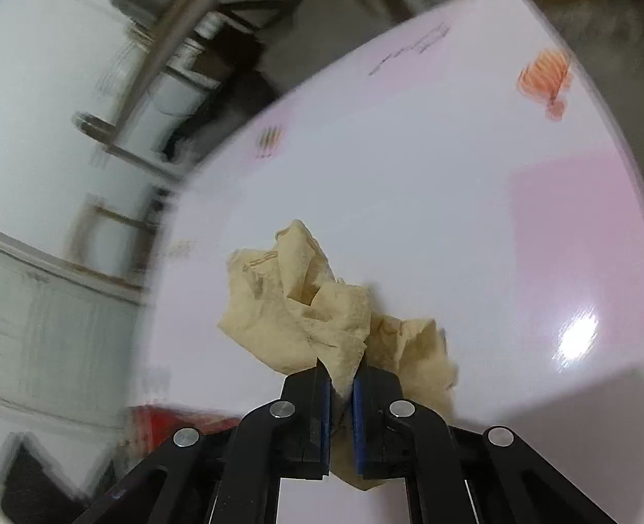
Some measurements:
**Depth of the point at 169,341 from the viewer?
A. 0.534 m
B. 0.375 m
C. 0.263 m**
B

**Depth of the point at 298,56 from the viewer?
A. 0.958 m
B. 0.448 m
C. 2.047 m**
A

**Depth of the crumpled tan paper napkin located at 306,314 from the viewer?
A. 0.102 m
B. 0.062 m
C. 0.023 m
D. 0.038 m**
A

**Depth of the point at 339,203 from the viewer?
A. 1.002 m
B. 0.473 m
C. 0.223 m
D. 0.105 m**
C

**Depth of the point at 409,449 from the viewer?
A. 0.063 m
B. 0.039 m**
A

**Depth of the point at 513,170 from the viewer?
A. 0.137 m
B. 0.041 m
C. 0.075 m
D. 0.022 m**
A

